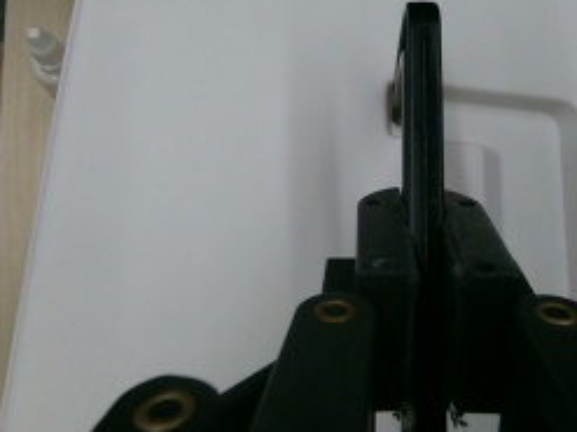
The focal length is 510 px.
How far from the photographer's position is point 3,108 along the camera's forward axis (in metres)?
0.383

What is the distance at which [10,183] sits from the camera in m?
0.372

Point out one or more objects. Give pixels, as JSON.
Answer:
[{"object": "thin handle", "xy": [421, 122]}, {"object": "lid", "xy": [218, 145]}]

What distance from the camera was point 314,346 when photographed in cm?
6.5

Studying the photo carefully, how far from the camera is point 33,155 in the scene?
0.377 metres

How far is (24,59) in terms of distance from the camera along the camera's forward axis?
39.3 cm
